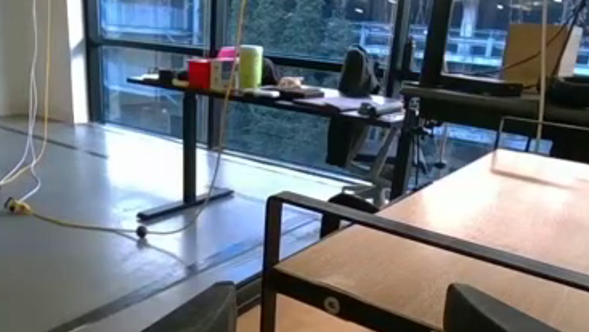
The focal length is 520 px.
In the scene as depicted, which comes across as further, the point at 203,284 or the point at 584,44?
the point at 203,284

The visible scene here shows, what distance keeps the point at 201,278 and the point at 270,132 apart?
6.130 feet

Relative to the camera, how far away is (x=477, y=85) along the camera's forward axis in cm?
117.9

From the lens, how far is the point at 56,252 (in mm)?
2465

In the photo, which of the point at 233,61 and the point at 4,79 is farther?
the point at 4,79

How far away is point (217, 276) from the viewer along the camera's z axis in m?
2.342

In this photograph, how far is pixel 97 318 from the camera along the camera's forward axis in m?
1.944

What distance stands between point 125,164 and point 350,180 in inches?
66.59

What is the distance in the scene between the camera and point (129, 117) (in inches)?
194.91

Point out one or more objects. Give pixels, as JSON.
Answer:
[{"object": "shelf", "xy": [503, 268]}]

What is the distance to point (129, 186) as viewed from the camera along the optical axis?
11.290 feet

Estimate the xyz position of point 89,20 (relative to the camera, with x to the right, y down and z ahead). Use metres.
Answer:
(-1.920, -1.355, 4.999)

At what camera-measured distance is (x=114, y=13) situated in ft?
15.910

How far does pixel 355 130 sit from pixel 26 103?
141.93 inches

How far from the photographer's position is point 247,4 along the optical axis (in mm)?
3981

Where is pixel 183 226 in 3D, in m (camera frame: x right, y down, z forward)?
(-0.620, 0.345, 2.900)

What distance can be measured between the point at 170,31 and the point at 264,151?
1.413 m
